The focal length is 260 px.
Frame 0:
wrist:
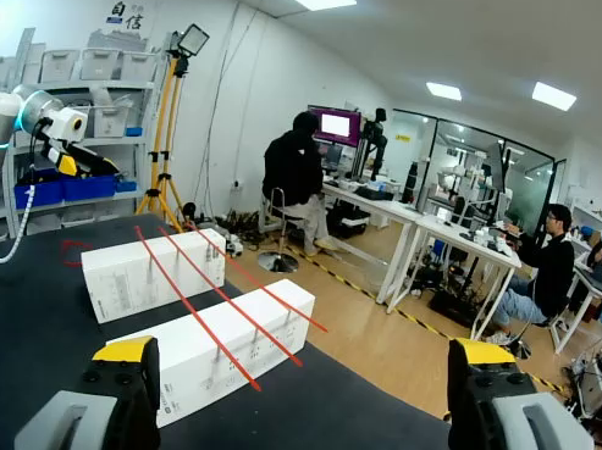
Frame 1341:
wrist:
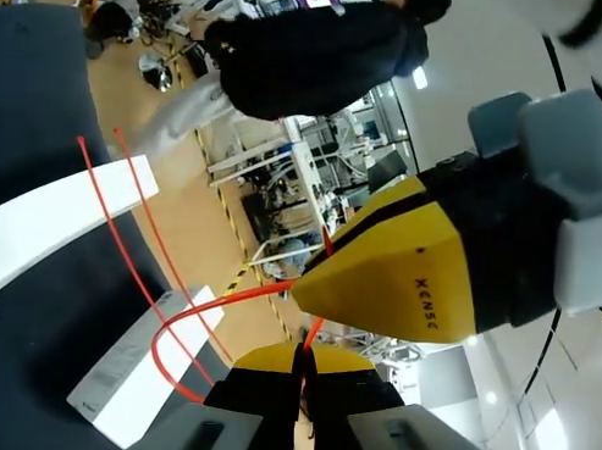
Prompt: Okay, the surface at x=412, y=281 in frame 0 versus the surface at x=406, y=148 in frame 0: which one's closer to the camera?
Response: The surface at x=412, y=281 in frame 0.

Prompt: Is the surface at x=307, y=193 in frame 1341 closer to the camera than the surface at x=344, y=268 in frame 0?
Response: Yes.

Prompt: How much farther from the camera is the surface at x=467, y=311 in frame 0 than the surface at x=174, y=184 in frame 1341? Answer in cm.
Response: 30 cm.

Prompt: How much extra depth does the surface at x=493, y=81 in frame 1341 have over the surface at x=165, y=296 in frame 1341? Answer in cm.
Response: 123 cm.

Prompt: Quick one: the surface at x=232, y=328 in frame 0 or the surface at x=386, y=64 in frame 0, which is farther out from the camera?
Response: The surface at x=386, y=64 in frame 0.

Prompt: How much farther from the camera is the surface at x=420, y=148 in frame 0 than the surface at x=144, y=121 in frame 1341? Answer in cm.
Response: 390 cm.

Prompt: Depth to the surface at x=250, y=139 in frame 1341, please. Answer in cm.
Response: 296 cm.

